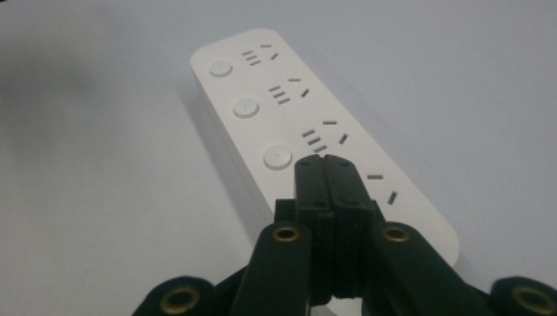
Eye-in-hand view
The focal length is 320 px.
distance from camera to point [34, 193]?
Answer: Approx. 20.7 centimeters
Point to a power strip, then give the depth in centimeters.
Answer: [270, 95], 19.9 centimeters
